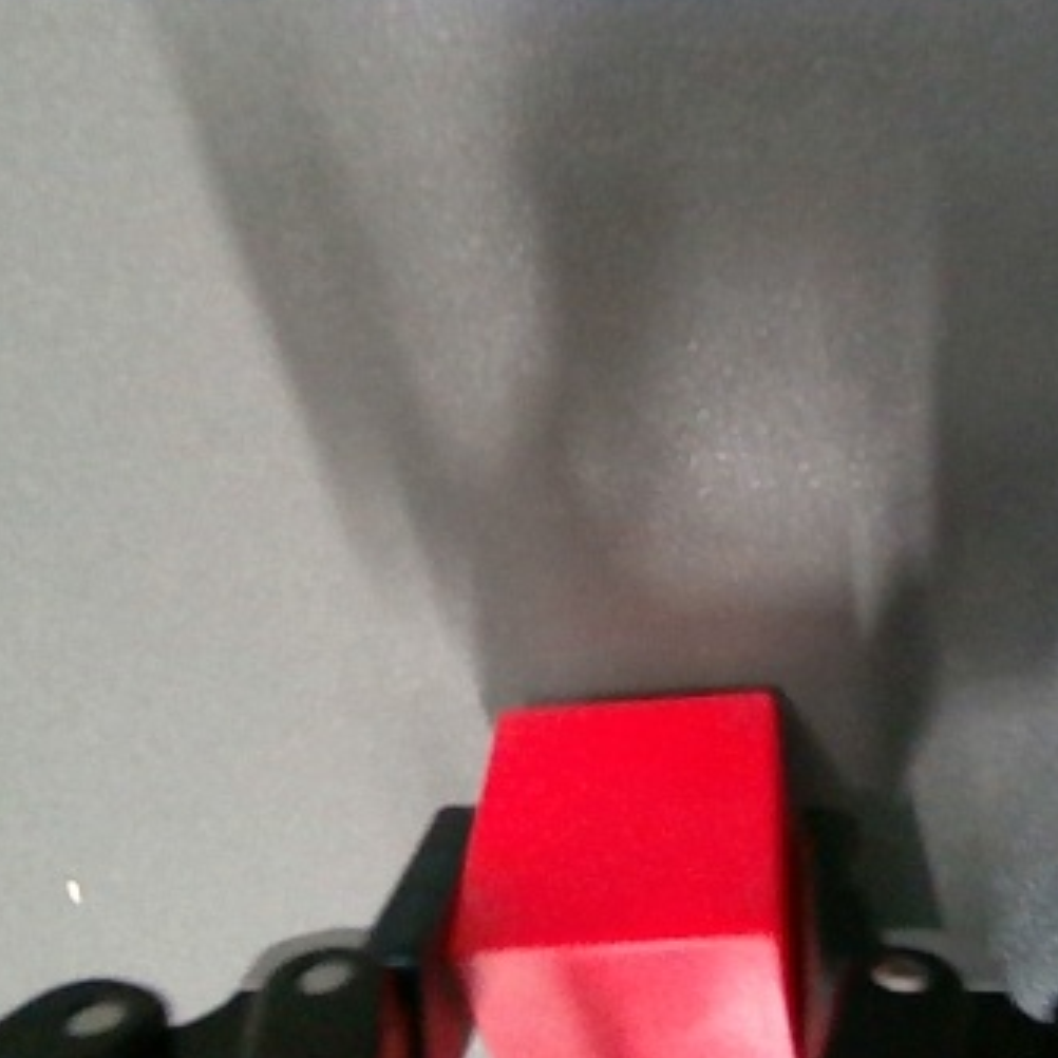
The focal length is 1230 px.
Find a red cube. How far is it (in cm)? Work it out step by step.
Position in the image: (628, 951)
Edges: (455, 923), (793, 898)
Span in the image = sqrt((793 - 455)^2 + (923 - 898)^2) = 339 px
True span: about 3.6 cm
Depth = focal length * true span / span in the image = 1230 * 3.6 / 339 = 13.1 cm
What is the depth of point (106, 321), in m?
0.131
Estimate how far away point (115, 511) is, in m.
0.145
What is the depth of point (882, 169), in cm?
11.5
